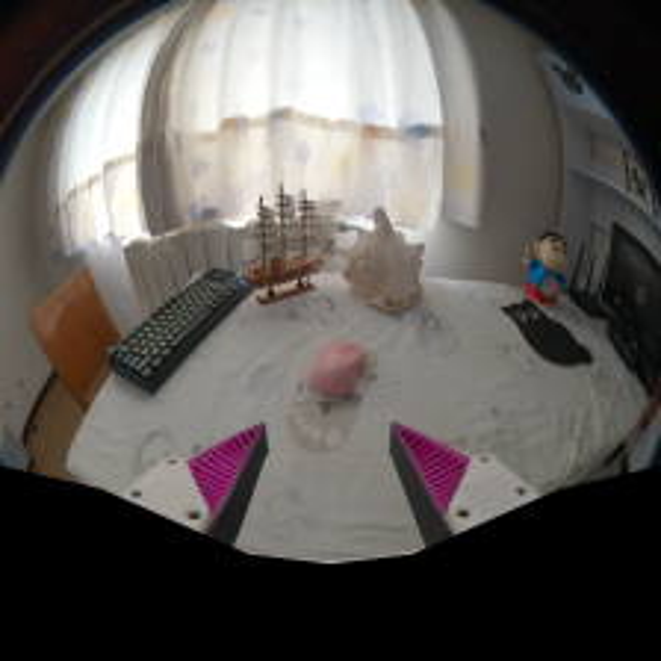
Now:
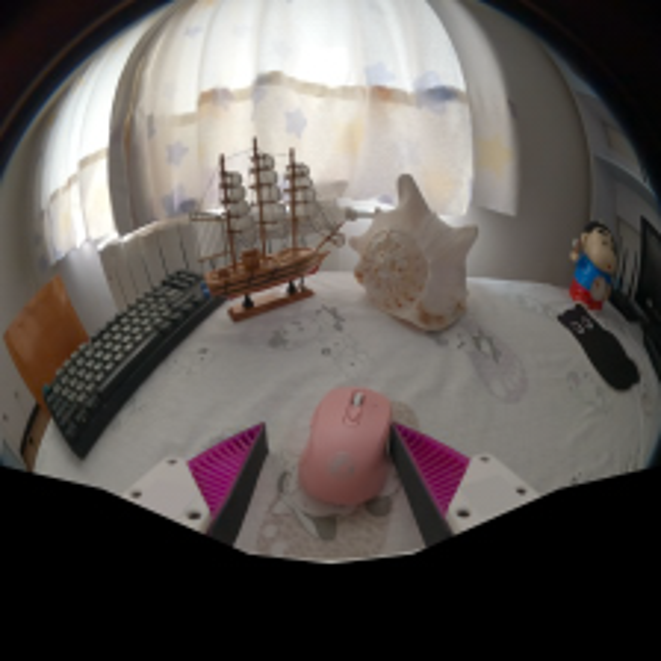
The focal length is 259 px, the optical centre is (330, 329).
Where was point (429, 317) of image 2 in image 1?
[391, 303]
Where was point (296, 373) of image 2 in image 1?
[306, 333]
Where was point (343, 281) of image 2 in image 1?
[335, 279]
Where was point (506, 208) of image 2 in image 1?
[470, 221]
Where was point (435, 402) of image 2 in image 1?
[389, 351]
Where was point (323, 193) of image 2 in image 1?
[321, 209]
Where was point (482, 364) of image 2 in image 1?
[425, 333]
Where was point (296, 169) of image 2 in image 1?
[307, 204]
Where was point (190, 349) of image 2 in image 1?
[233, 321]
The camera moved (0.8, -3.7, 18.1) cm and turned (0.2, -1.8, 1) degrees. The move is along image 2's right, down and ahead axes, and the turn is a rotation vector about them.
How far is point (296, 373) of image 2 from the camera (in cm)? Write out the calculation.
Same point in image 1: (306, 333)
Lens distortion: small
With the camera's turn undone = (306, 333) rotated by (-0.2, 1.8, -1) degrees = (314, 334)
Disparity in y = 334 - 373 = -39 px
Pixels from centre = 334 - 329 = 5 px
Depth = (focal length * move down - pixels from centre * move ahead) / disparity = (259 * (-3.7) - 5 * 18.1) / (-39) = (-958.3 - 90.5) / (-39) = -1048.8 / (-39) = 26.9 cm
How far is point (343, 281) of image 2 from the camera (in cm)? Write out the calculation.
Same point in image 1: (335, 279)
Lens distortion: small
With the camera's turn undone = (335, 279) rotated by (-0.2, 1.8, -1) degrees = (342, 280)
Disparity in x = 342 - 343 = -1 px, too small to triangulate
Estimated depth: about 44.4 cm
